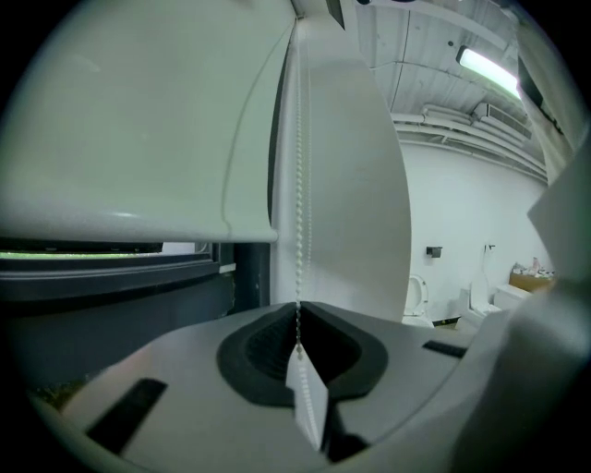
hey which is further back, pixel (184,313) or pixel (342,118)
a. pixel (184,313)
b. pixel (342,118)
b
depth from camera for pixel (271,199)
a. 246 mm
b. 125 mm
a
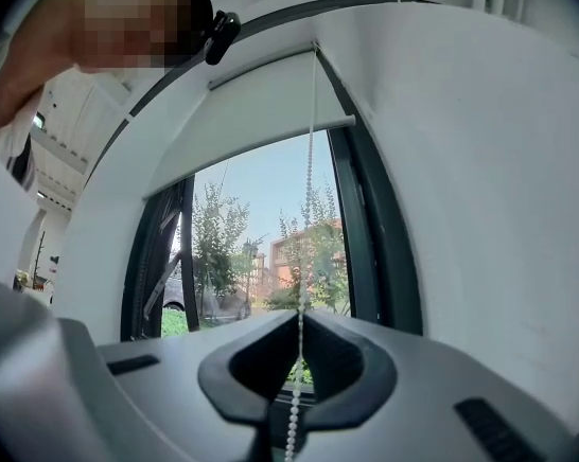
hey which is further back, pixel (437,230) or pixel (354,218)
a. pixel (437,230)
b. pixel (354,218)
b
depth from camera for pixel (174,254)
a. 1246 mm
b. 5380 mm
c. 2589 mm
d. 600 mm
d
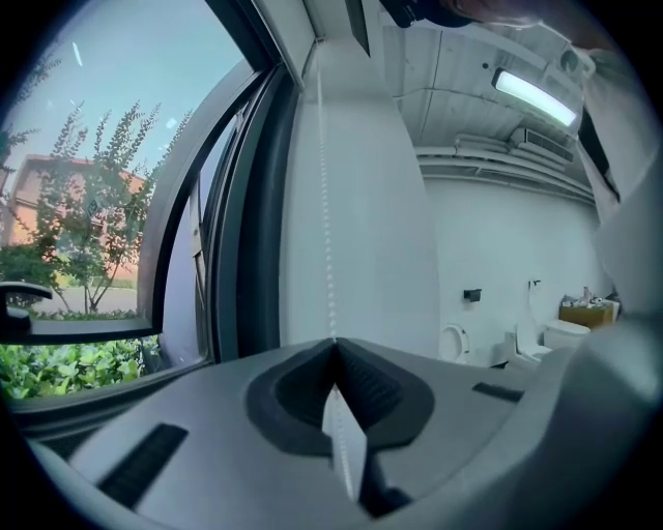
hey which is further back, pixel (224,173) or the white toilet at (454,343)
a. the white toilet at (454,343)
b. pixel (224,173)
a
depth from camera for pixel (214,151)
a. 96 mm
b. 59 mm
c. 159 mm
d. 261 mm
d
